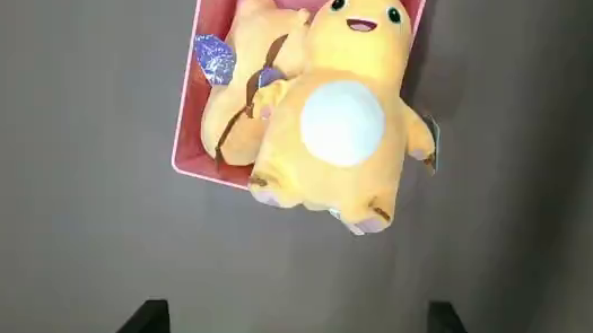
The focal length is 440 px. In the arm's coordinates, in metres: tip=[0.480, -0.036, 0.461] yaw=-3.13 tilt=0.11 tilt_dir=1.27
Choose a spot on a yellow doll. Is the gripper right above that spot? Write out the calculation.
Yellow doll: pixel (341, 132)
Spot straight below the gripper: (329, 160)
Error right in the picture ≈ 0.011 m
Error up in the picture ≈ 0.023 m
Picture right, in the arm's axes = (cos(yaw), sin(yaw)) = (cos(-3.13), sin(-3.13)) = (-1.000, -0.012)
Picture up, in the arm's axes = (-sin(yaw), cos(yaw)) = (0.012, -1.000)
Move = error right × picture right + error up × picture up = 0.011 × (-1.000, -0.012) + 0.023 × (0.012, -1.000) = (-0.011, -0.023) m
New position = tip + move = (0.480, -0.036) + (-0.011, -0.023) = (0.469, -0.059) m
Distance to move = √((-0.011)² + (-0.023)²) = 0.025 m
Lined up (within 0.02 m)? 0.025 ≥ 0.02, so no
